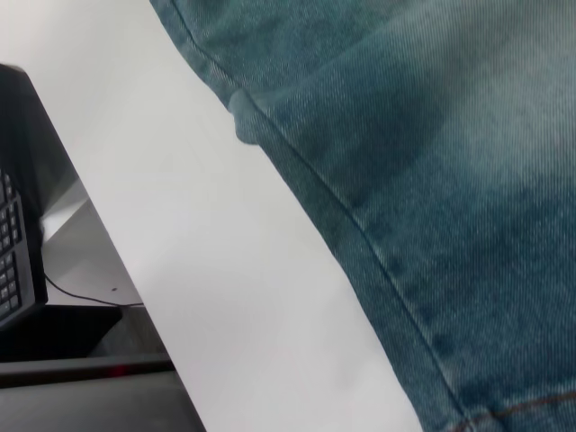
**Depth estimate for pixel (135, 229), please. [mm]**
roughly 315 millimetres

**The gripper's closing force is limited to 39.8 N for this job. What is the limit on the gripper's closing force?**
The gripper's closing force is limited to 39.8 N.

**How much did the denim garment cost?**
I can't tell the garment's price from the photo.

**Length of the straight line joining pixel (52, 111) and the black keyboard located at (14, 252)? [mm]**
roughly 389 millimetres

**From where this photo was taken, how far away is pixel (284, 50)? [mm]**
roughly 270 millimetres

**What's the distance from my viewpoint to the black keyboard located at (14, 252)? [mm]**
roughly 698 millimetres

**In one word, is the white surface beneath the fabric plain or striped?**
Plain

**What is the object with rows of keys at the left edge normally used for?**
It is normally used for typing text and commands into a computer.

